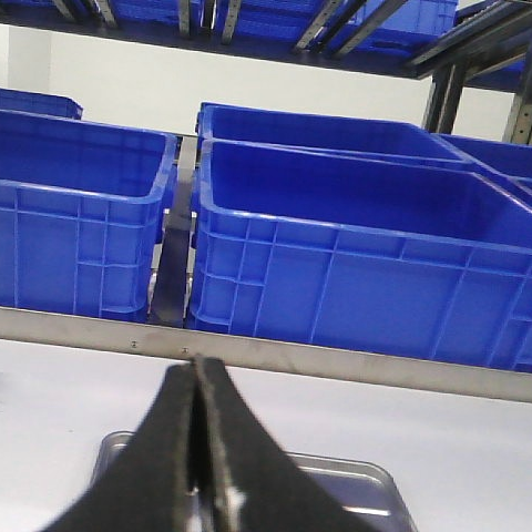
With the gripper as reference, the tray at (x=360, y=484) sits to the right.
The camera's distance to the tray at (x=360, y=484) comes out to 43.7 centimeters.
In the gripper's frame, the tray at (x=360, y=484) sits relative to its pointing line, up or down, at 25.4 centimeters down.
